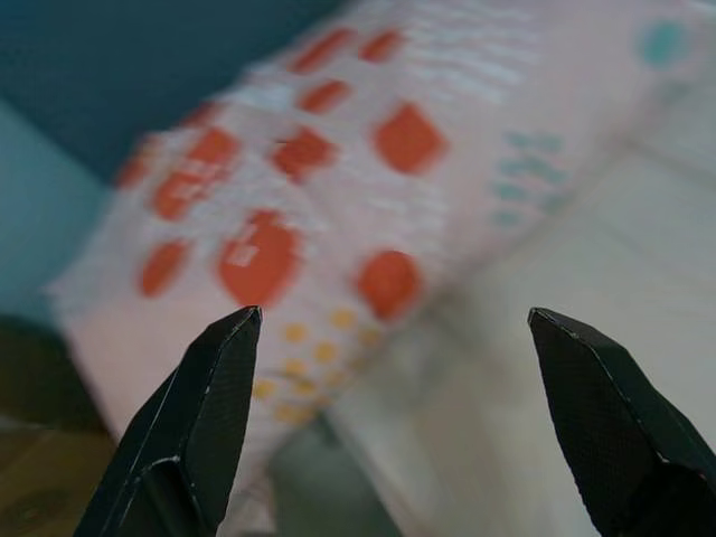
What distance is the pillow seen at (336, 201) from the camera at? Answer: I'd say 311 mm.
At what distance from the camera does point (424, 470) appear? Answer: Around 303 mm.
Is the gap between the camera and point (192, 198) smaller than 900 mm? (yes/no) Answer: yes
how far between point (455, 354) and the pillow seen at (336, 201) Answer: Looks like 146 mm.
